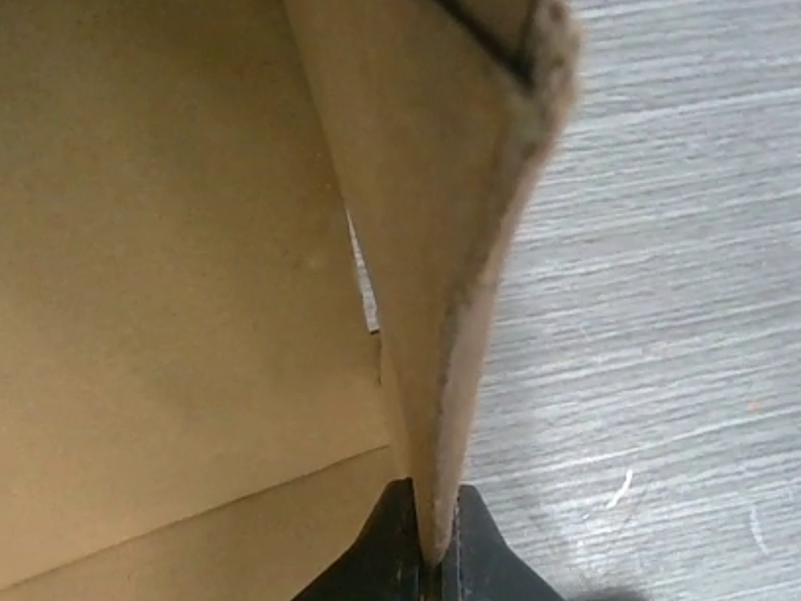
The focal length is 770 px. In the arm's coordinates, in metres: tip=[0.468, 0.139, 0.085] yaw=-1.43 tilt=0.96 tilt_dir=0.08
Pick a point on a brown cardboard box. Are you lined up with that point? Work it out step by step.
Brown cardboard box: at (112, 415)
Going straight down, the gripper lands at: (412, 487)
Offset right in the picture ≈ -0.076 m
Offset up in the picture ≈ 0.019 m
Picture right, in the arm's axes = (cos(yaw), sin(yaw)) = (cos(-1.43), sin(-1.43)) = (0.140, -0.990)
Picture up, in the arm's axes = (-sin(yaw), cos(yaw)) = (0.990, 0.140)
Move = offset right × picture right + offset up × picture up = -0.076 × (0.140, -0.990) + 0.019 × (0.990, 0.140) = (0.008, 0.078) m
Target = tip + move = (0.468, 0.139) + (0.008, 0.078) = (0.476, 0.217) m
Distance to move = √(0.008² + 0.078²) = 0.078 m
Lined up (within 0.02 m)? 0.078 ≥ 0.02, so no
